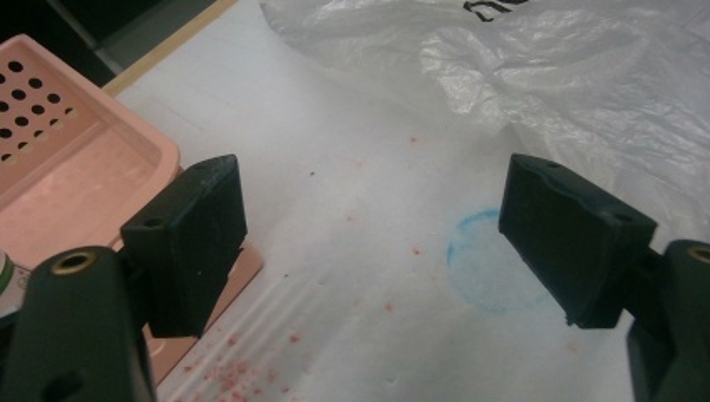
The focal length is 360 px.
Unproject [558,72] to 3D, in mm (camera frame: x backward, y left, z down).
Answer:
(-209, -117, -75)

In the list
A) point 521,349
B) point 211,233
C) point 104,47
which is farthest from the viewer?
point 104,47

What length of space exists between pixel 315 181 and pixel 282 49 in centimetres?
16.6

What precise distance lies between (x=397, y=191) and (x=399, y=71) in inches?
4.10

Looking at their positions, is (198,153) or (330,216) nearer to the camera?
(330,216)

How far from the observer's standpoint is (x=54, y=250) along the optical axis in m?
0.249

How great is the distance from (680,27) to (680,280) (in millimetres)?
217

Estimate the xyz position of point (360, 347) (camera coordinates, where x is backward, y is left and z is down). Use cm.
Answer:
(-15.5, -0.2, 6.2)

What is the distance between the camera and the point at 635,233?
0.230 ft

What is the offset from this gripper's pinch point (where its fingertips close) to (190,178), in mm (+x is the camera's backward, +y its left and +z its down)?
(14, 48, -1)

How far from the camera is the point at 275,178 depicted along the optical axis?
0.229m

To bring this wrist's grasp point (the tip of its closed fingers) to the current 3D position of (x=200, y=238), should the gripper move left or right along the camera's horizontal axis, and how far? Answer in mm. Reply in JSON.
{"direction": "left", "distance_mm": 40}

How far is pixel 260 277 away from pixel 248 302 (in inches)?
0.54

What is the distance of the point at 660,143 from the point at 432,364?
0.146m

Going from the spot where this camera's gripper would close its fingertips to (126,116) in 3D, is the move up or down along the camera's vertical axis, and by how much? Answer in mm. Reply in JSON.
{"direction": "up", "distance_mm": 32}

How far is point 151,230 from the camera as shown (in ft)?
0.231

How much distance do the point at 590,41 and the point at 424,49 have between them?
0.102 meters

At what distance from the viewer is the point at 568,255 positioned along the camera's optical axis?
0.271 feet

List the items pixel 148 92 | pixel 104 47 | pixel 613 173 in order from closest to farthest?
pixel 613 173 < pixel 148 92 < pixel 104 47

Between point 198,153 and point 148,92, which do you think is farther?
point 148,92

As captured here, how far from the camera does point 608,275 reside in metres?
0.073

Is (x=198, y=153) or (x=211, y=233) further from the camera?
(x=198, y=153)

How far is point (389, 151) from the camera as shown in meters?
0.214

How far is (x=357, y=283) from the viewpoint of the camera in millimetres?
172

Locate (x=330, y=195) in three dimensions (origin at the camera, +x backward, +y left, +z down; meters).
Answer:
(-0.208, 0.014, -0.004)

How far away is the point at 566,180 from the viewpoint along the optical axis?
8.9 cm

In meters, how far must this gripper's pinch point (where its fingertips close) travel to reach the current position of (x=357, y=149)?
0.118
